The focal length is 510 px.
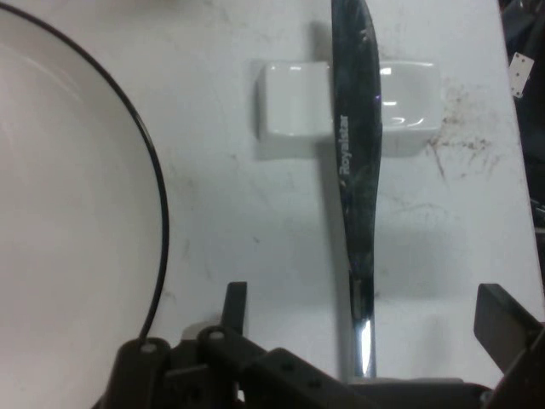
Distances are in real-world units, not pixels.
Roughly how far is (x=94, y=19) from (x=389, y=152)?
13.7cm

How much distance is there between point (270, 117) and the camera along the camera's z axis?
207mm

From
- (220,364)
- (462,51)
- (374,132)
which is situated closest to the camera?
(220,364)

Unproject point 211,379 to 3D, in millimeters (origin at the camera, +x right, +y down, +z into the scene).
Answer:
(-15, 42, 122)

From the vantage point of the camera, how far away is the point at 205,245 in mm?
212

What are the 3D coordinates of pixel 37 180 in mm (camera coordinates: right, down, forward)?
(-95, -10, 208)

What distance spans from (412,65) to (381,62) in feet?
0.043

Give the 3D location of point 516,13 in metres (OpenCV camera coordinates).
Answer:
(0.261, -0.205, 0.556)

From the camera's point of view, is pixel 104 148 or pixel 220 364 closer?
pixel 220 364

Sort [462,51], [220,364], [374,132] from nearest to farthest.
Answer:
[220,364], [374,132], [462,51]

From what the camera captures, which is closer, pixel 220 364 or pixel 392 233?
pixel 220 364

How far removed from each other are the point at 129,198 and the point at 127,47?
65 millimetres

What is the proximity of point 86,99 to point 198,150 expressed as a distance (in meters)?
0.049

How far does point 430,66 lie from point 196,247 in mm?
121

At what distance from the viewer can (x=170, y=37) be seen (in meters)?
0.220

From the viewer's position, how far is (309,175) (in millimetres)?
218

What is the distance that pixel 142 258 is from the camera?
0.206 m

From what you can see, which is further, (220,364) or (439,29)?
(439,29)

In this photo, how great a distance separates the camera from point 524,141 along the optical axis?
0.548 m

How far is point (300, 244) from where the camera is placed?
215 mm

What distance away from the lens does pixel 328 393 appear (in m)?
0.099

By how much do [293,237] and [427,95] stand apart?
7.9 cm

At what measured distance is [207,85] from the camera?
8.62 inches
